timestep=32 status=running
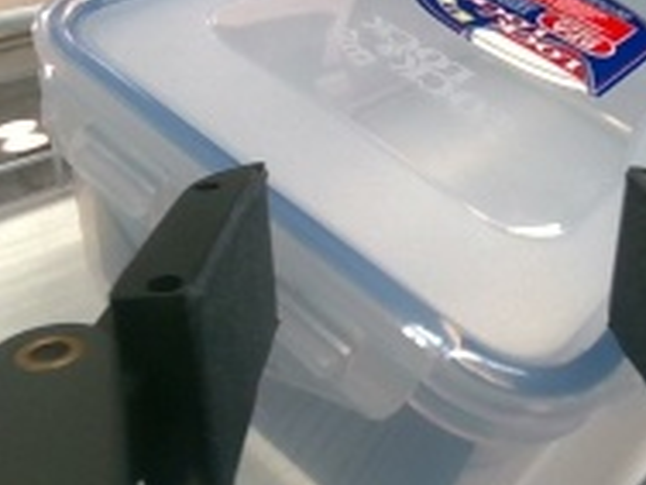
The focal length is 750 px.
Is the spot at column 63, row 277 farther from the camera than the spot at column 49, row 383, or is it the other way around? The spot at column 63, row 277.
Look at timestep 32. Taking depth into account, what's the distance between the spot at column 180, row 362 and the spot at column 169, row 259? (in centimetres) 1.4 centimeters.
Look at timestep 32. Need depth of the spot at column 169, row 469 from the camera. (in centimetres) 8.7 centimeters.
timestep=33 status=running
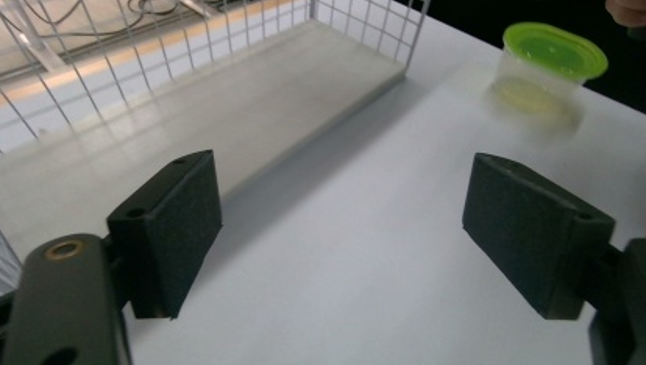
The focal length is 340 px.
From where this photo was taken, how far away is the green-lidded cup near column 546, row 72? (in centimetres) 34.7 centimeters.
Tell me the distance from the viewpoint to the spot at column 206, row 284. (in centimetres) 22.6 centimeters.
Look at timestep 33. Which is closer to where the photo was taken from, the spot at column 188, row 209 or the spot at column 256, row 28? The spot at column 188, row 209.
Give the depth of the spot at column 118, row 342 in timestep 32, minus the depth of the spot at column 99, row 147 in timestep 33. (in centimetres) -19.0 centimeters.
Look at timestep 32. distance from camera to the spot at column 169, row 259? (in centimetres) 9.0 centimeters.
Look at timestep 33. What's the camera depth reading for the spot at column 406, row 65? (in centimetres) 39.5 centimeters.
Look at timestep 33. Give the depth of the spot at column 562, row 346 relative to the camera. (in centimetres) 22.7 centimeters.
